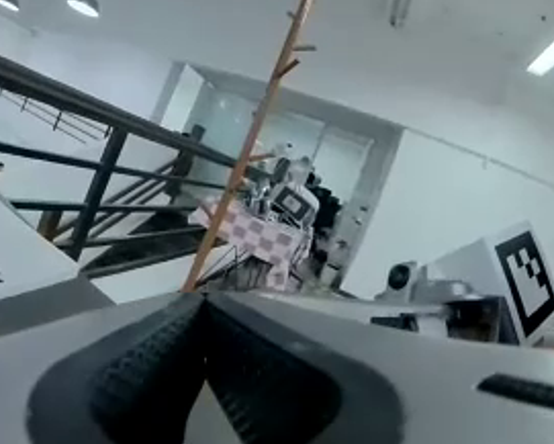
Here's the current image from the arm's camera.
Point x=236, y=275 has a depth from the camera of 297 centimetres.
Point x=420, y=54 sits 341 centimetres from the camera.
From point x=232, y=27 to point x=346, y=48 it is 157 centimetres.
